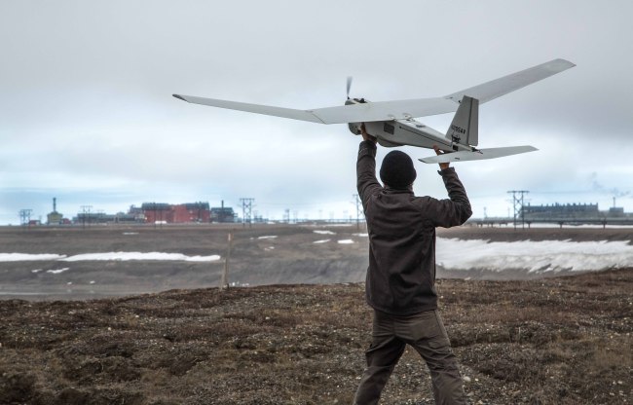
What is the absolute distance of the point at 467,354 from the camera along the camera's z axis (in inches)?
436

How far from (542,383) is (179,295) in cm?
1615

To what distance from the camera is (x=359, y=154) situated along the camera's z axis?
6.21m

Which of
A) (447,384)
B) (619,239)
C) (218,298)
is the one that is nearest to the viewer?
(447,384)

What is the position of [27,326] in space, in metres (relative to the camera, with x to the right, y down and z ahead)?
(-7.54, 3.24, 14.40)

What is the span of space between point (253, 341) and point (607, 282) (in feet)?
59.5

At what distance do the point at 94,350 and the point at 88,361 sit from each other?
99 centimetres

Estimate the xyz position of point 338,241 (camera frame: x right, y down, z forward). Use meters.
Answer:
(2.48, 4.46, 62.31)

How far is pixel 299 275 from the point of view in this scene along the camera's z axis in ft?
144

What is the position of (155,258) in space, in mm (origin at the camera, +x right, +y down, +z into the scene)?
(-15294, 5314, 52344)

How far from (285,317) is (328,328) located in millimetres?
2398

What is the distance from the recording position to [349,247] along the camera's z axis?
56.5 m

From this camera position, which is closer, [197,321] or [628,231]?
[197,321]

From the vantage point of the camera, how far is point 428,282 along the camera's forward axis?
5.45 m

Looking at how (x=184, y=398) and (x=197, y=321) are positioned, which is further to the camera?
(x=197, y=321)

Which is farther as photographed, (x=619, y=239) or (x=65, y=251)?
(x=65, y=251)

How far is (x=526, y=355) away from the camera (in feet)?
35.0

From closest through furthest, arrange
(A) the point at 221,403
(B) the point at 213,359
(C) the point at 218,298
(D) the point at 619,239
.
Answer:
(A) the point at 221,403
(B) the point at 213,359
(C) the point at 218,298
(D) the point at 619,239

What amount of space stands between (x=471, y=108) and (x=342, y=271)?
38.0 meters

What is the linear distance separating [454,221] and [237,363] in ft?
22.5

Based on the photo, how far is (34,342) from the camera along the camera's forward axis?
12758 millimetres

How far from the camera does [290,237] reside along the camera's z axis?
70.4 m

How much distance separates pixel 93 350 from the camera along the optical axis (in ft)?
38.2
